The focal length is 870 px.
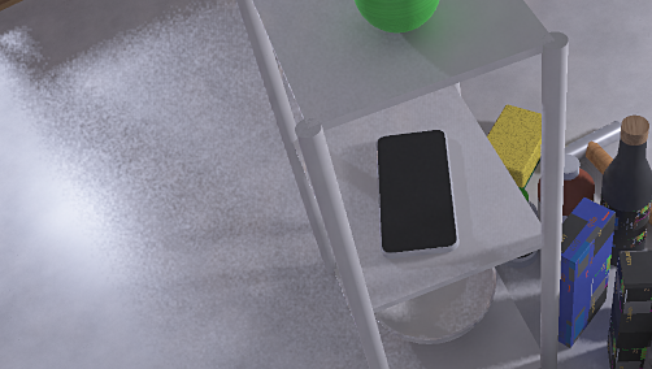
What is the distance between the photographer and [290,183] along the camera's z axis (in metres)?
1.28

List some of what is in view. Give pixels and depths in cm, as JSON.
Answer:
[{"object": "bottle", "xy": [629, 187], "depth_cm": 97.3}]

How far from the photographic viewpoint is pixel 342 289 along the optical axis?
113.5cm

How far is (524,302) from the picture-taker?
3.538 ft

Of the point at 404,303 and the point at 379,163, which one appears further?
the point at 404,303

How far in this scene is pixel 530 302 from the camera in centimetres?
107.7

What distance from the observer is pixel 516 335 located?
1042mm

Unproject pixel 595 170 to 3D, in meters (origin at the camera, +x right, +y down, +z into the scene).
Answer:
(0.375, -0.019, 1.189)

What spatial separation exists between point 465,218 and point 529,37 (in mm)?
260

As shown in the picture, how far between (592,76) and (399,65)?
752 millimetres

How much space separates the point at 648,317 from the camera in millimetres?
880

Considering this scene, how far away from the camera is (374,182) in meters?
0.91

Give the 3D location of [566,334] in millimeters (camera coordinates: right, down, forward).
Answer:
(284, 177, 1007)

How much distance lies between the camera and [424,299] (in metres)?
1.10

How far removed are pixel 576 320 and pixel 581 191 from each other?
0.514 feet

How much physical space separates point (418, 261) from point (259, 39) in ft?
0.87
